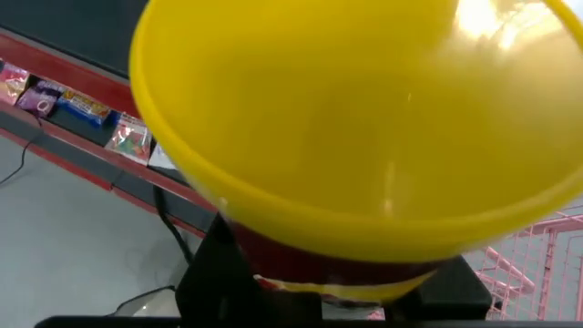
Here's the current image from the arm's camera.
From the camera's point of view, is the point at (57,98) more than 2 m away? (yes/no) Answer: No.
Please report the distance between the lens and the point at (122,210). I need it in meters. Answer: Approximately 1.199 m.
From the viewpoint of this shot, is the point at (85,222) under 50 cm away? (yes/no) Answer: No.
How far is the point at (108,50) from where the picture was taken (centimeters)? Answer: Approximately 34.1 cm.
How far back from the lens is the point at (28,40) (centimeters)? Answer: Approximately 35.4 cm.
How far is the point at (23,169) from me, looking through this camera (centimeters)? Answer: Approximately 128.0 cm.
